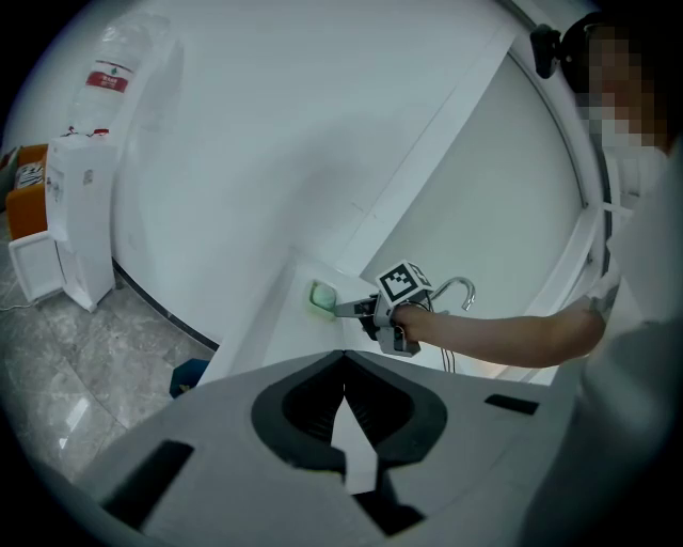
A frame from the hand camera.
**Question:** What is the distance between the camera and the dish at column 322, row 296?
**Answer:** 389 mm

**Question:** Where along the depth axis is the surface at column 211, row 215, counting from the camera?
**Answer:** 448 mm

**Question:** What's the camera's distance to the surface at column 258, row 259?
**Answer:** 515 mm

**Question:** Depth reading at the surface at column 371, row 299?
**Answer:** 302 mm

**Question:** I'd like the distance from the camera to the surface at column 419, row 314.
**Answer:** 261 mm

**Question:** Measure how much further back the surface at column 434, row 224 is relative to the surface at column 268, row 157.
**Answer:** 233 mm

**Question:** Let me know the depth of the surface at column 362, row 206.
**Answer:** 457 mm

